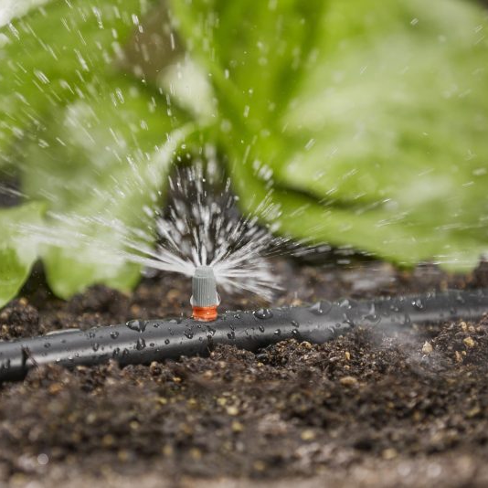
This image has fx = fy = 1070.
The segment joining the green leaf at [101, 179] and the sprinkler nozzle at [204, 294] has a length of 113 mm.
Seen from the camera, of the sprinkler nozzle and the green leaf at [101, 179] the further one is the green leaf.
From the camera's viewpoint, the closer of the point at [402, 316] and the point at [246, 102] is the point at [402, 316].
In camera coordinates, the point at [68, 189] has a depth of 524 mm.
Looking through the camera, the point at [483, 306] is about 461 mm away.
The vector from the point at [483, 306] to the point at [402, 316] has a length of 39 mm.
